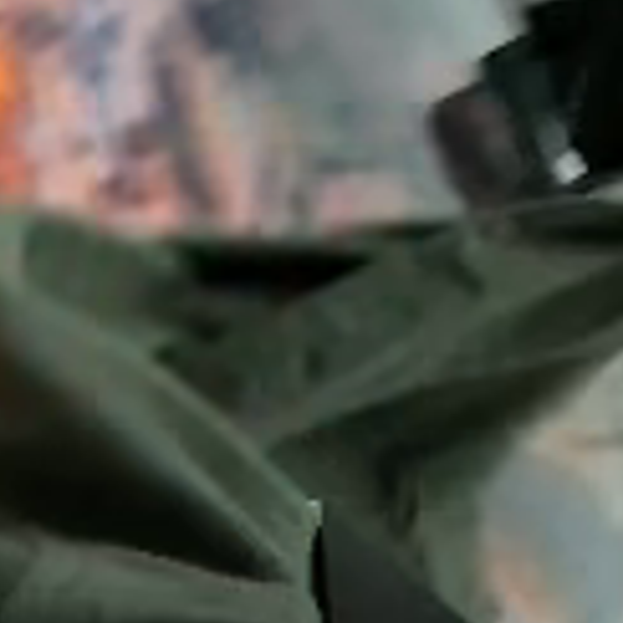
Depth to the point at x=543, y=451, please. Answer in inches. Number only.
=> 34.1
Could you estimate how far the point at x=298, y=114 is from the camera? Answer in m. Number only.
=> 0.690
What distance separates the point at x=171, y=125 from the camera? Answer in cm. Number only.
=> 57.4
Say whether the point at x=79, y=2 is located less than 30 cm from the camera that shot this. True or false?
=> false
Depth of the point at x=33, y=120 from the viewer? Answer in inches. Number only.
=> 19.1
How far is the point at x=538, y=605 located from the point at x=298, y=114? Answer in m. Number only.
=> 0.352
